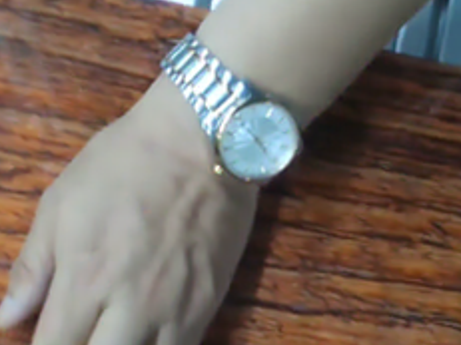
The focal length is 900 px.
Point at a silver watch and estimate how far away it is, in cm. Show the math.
Pixel: (248, 122)
Opposite edges: (162, 67), (286, 164)
Size in pixels = √((286 - 162)² + (164 - 67)²) = 157 px
Real size ≈ 6.7 cm
Depth = focal length × real size / size in pixels = 900 × 6.7 / 157 = 38.4 cm
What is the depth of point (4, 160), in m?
0.430
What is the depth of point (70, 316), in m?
0.374
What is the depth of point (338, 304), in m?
0.446
